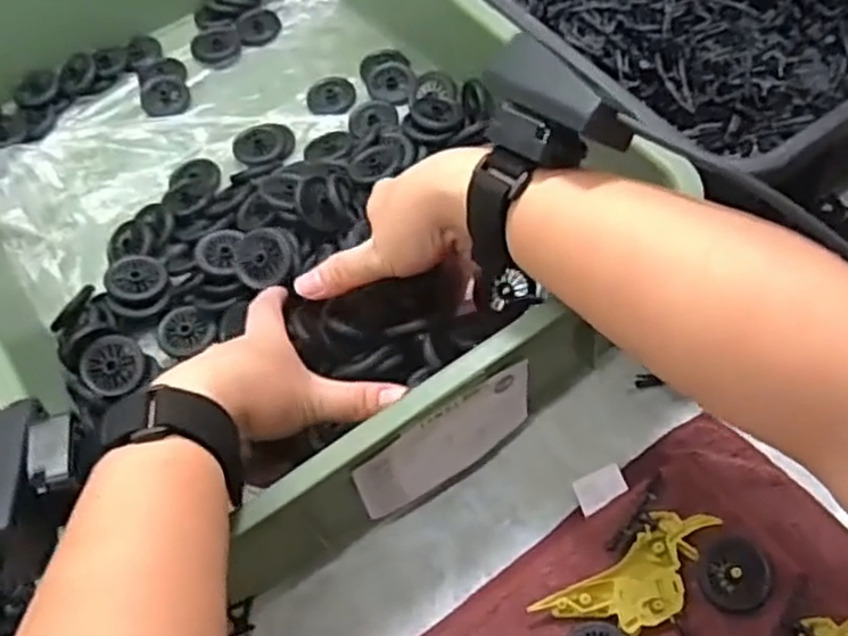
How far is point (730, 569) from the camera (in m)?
0.399
